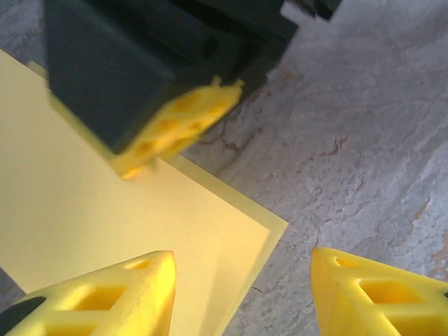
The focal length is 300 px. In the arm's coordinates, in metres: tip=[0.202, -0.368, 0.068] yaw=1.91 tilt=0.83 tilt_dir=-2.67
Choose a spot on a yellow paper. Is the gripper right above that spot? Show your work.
Yellow paper: pixel (53, 236)
Going straight down, the gripper lands at: (255, 267)
Error right in the picture ≈ -0.099 m
Error up in the picture ≈ 0.014 m
Picture right, in the arm's axes = (cos(yaw), sin(yaw)) = (cos(1.91), sin(1.91)) = (-0.333, 0.943)
Picture up, in the arm's axes = (-sin(yaw), cos(yaw)) = (-0.943, -0.333)
Move = error right × picture right + error up × picture up = -0.099 × (-0.333, 0.943) + 0.014 × (-0.943, -0.333) = (0.020, -0.098) m
New position = tip + move = (0.202, -0.368) + (0.020, -0.098) = (0.222, -0.466) m
Distance to move = √(0.020² + (-0.098)²) = 0.100 m
Lined up (within 0.02 m)? 0.100 ≥ 0.02, so no
